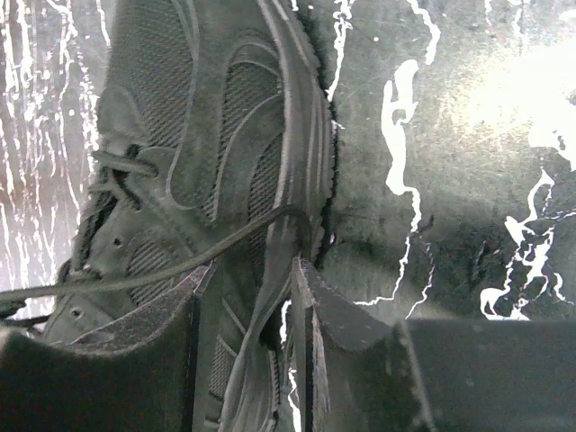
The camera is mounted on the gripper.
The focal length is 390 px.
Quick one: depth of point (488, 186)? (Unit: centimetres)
14.5

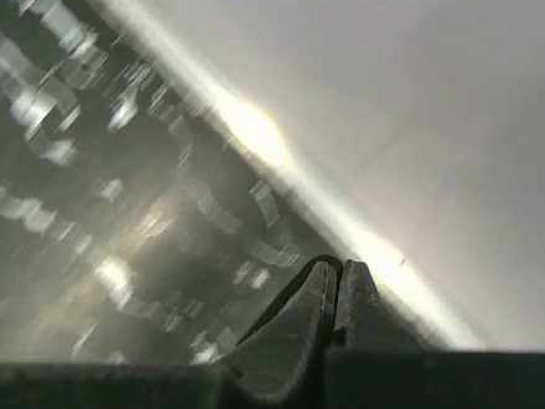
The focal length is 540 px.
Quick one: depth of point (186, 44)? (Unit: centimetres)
35.9

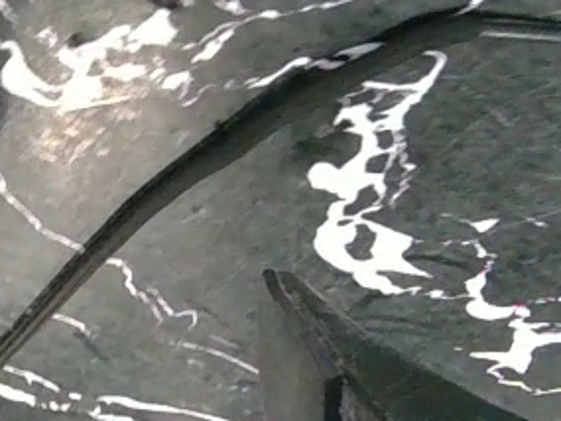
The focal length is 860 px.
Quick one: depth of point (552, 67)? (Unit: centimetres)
14.0

